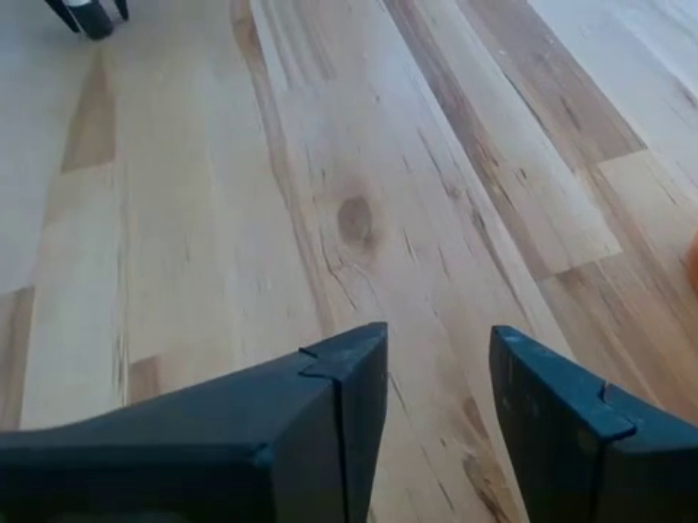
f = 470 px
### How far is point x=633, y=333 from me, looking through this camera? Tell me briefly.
The camera sees point x=633, y=333 at a depth of 7.2 in.

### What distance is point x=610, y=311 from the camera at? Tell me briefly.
Point x=610, y=311 lies at roughly 7.4 in from the camera.

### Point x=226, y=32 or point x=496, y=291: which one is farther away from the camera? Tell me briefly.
Of the pair point x=226, y=32 and point x=496, y=291, the one farther out is point x=226, y=32.

